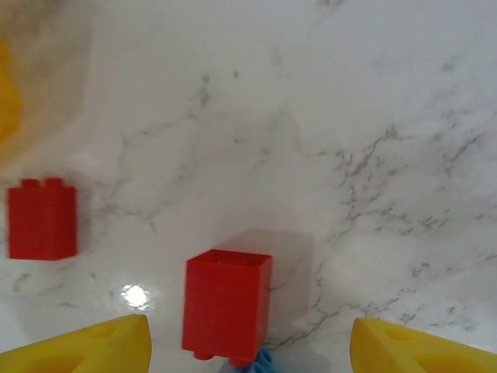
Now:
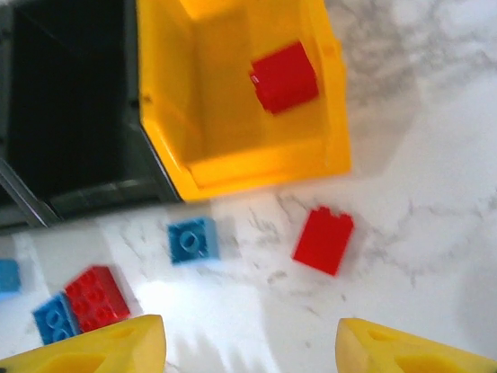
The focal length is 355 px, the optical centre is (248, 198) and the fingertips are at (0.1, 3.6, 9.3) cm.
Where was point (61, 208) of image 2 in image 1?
out of view
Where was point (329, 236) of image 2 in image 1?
[48, 212]
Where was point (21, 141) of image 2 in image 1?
out of view
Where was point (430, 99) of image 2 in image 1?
out of view
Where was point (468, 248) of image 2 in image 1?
[195, 161]
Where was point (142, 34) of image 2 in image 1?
out of view
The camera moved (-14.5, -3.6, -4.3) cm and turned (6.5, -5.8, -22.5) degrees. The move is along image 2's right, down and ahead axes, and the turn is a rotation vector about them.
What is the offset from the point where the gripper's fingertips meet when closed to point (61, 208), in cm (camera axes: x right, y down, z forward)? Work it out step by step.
Match in image 1: out of view, so can't triangulate
Estimated depth ~ 27.7 cm
Right of the camera = (x - centre x) * depth / focal length = (61 - 248) * 27.7 / 355 = -14.6 cm
Down from the camera = (y - centre y) * depth / focal length = (208 - 198) * 27.7 / 355 = 0.8 cm
From the fingertips = (right, down, depth) - fingertips = (-14.6, 0.8, 27.7) - (0.1, 3.6, 9.3) = (-14.7, -2.8, 18.4) cm
Would the fingertips close on that exact spot? no
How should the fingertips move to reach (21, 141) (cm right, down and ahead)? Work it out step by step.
Match in image 1: out of view, so can't triangulate
Estimated depth ~ 27.0 cm
Right of the camera ~ -17.5 cm
Down from the camera ~ -4.4 cm
From the fingertips = (right, down, depth) - fingertips = (-17.5, -4.4, 27.0) - (0.1, 3.6, 9.3) = (-17.6, -8.0, 17.7) cm
Would the fingertips close on that exact spot? no
